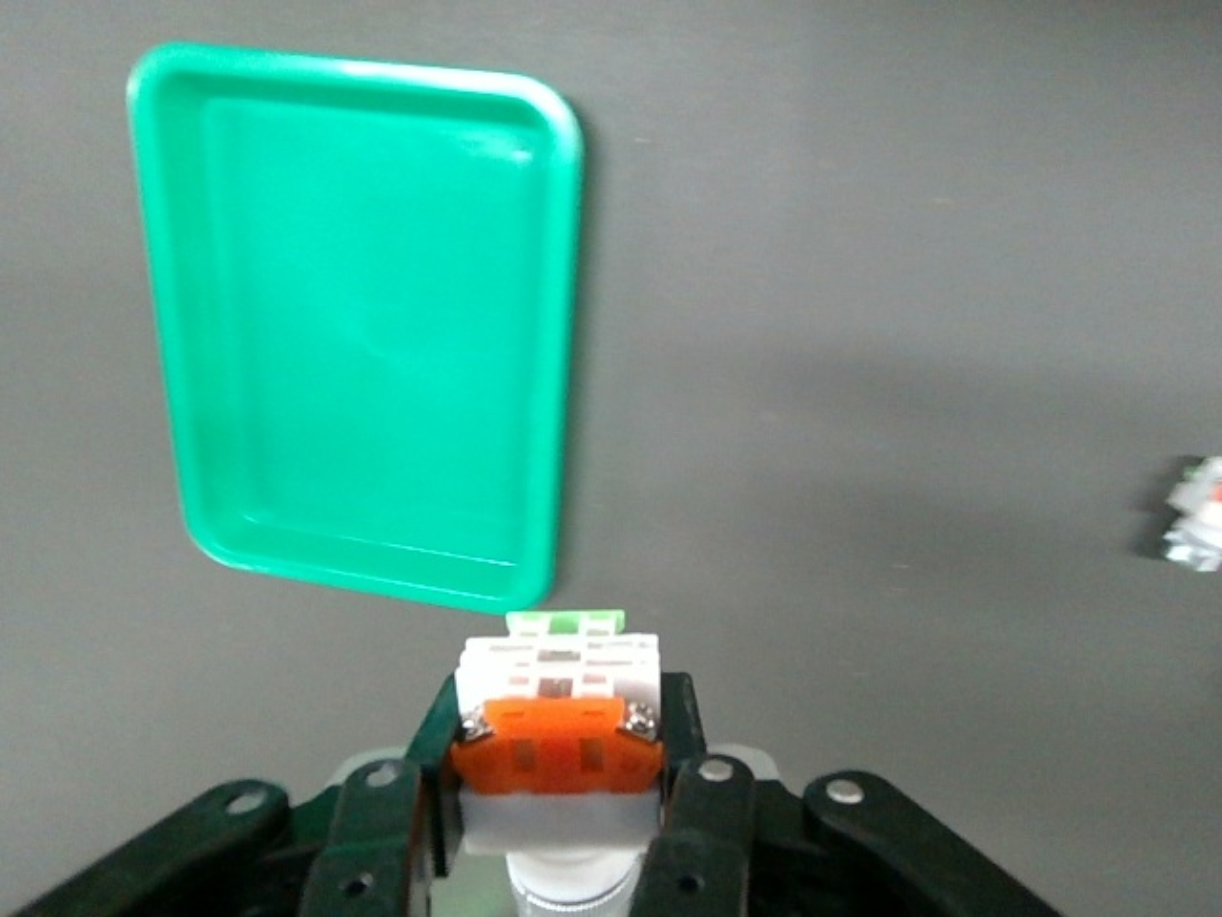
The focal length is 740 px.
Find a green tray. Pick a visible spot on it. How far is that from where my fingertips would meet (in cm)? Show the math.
Where the fingertips would meet: pixel (570, 746), depth ≈ 16.4 cm
Green tray: pixel (363, 224), depth ≈ 45.2 cm
Forward = object depth - fingertip depth = 45.2 - 16.4 = 28.8 cm
Right of the fingertips ≈ -14.5 cm
Down from the fingertips ≈ -21.1 cm
Straight-line distance = √(forward² + right² + down²) = √(28.8² + (-14.5)² + (-21.1)²) = 38.5 cm
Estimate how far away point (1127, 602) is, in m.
0.46
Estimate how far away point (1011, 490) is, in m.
0.45
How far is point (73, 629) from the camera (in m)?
0.61
